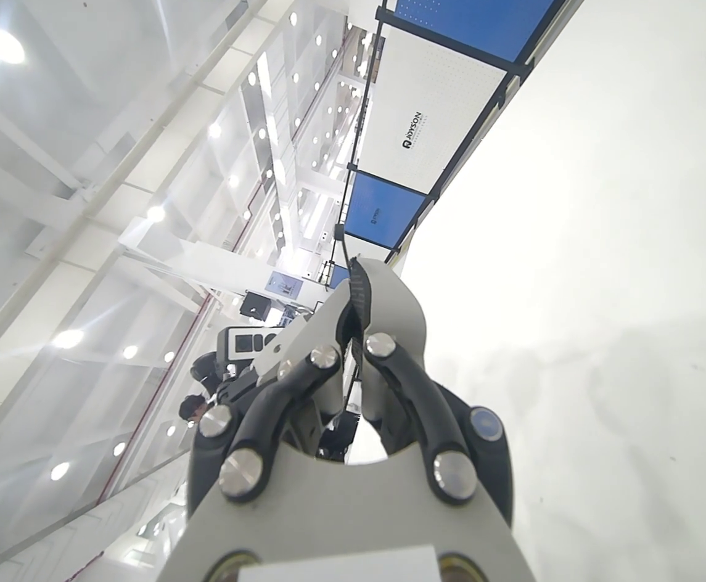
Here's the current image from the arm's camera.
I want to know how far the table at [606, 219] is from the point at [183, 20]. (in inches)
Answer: around 229.0in
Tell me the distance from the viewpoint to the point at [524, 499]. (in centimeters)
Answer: around 15.3cm
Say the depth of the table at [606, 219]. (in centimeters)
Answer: around 16.0cm
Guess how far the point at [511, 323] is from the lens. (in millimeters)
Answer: around 214mm
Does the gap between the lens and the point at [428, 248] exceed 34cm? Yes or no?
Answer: yes
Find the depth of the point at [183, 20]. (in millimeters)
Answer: around 3800mm
